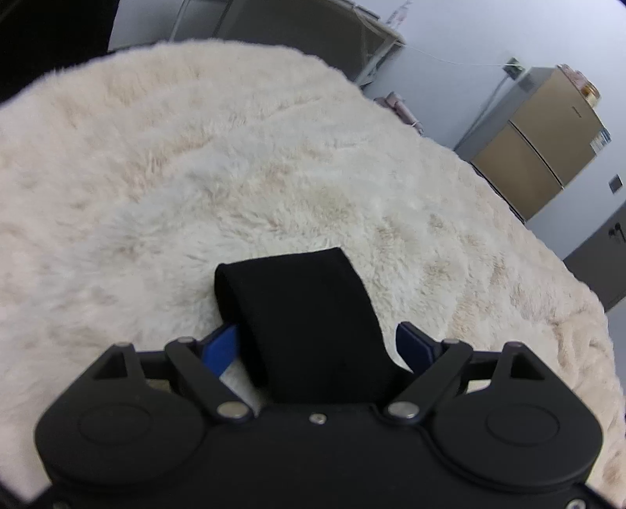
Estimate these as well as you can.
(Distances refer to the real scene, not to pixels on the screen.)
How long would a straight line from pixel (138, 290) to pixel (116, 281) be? around 1.5 centimetres
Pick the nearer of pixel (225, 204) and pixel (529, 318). pixel (225, 204)
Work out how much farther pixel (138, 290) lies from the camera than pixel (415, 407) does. around 8.7 centimetres
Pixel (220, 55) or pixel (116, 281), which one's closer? pixel (116, 281)
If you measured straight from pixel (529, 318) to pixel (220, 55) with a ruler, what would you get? around 65.9 centimetres
